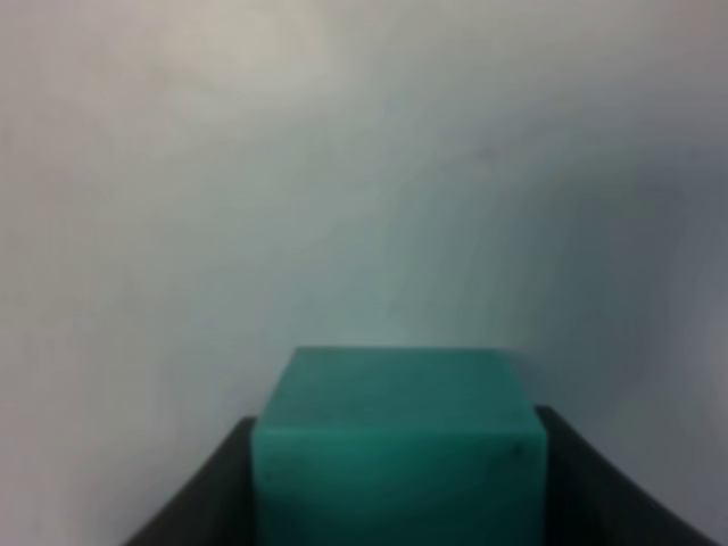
Operator: What's the distance to the spot at pixel (470, 328) from the camera position in centimeters? Leave out the unit.
Robot: 13.1
Operator: Estimate the camera's range to the spot at pixel (557, 383). I need it in centimeters. Leave out the unit.
Robot: 13.4
Operator: I want to know how far the spot at pixel (320, 68) is from the camera. I need it in centimeters. Leave out the unit.
Robot: 11.9
Operator: How far into the scene is the spot at pixel (430, 222), counting from the camera in centimeters? Leave out the unit.
Robot: 12.6
Operator: Looking at this photo, what's the depth of the spot at pixel (51, 263) in centimeters? Leave out the unit.
Robot: 12.7
Operator: Give the depth of the spot at pixel (199, 377) relative to the camera. I need it in centimeters. Leave out the unit.
Robot: 13.3
Operator: Compute the depth of the spot at pixel (101, 514) in camera coordinates. I need it in centimeters. Leave out the unit.
Robot: 9.8
